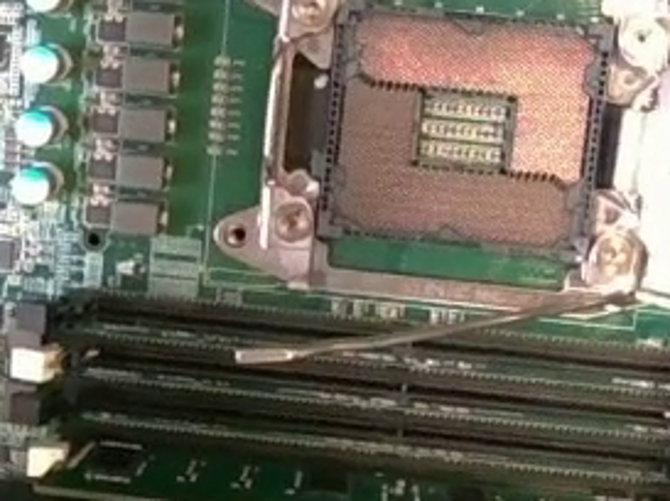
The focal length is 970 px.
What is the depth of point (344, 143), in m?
0.213
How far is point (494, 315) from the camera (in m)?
0.215
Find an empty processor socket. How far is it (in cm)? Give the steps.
Position in the image: (445, 126)
Edges: (330, 123), (606, 145)
Apparent size = sqrt((606 - 330)**2 + (145 - 123)**2) = 277 px
Real size ~ 6.0 cm
Distance = focal length * real size / apparent size = 970 * 6.0 / 277 = 21.0 cm
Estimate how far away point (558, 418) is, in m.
0.216
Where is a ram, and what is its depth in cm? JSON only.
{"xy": [371, 477], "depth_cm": 21.3}
